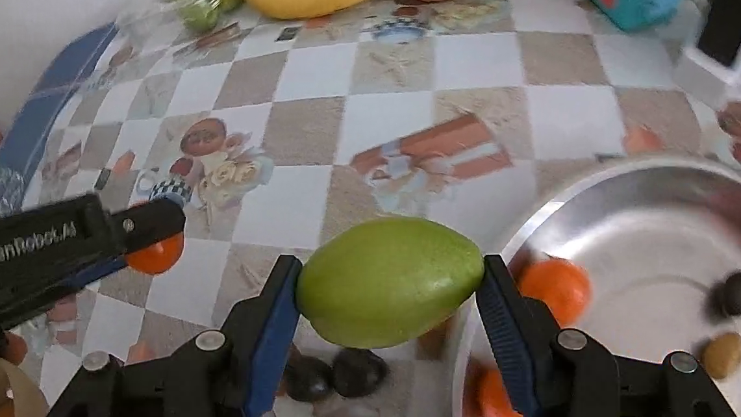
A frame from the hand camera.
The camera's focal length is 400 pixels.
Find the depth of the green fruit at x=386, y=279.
approximately 10.3 cm
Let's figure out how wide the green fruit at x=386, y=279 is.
approximately 5.0 cm
